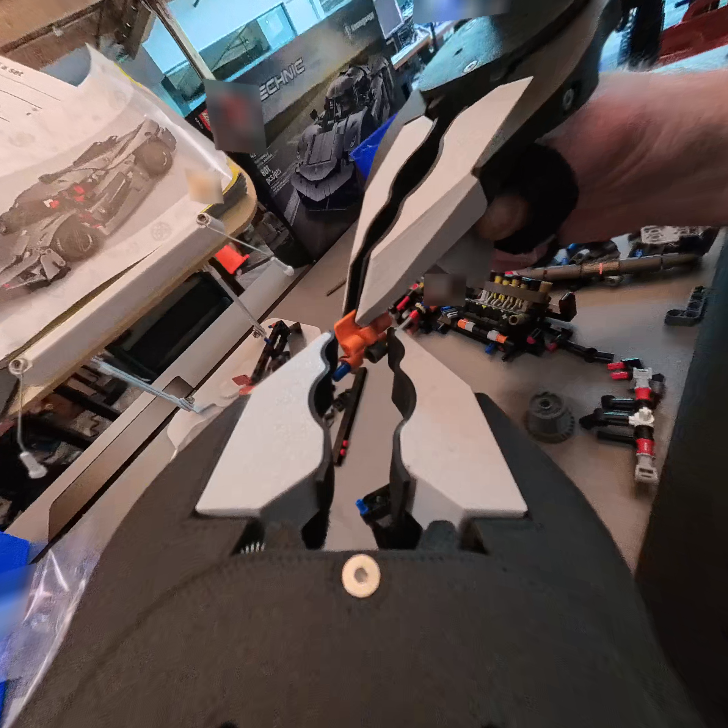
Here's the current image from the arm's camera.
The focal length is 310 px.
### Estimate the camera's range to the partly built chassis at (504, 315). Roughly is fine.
Depth: 9 inches.

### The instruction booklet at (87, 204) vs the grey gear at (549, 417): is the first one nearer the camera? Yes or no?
no

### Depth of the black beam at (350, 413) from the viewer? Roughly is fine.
11 inches from the camera.

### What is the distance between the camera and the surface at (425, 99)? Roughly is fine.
The camera is 6 inches from the surface at (425, 99).

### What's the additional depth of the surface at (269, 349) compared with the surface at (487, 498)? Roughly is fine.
Looks like 13 inches.

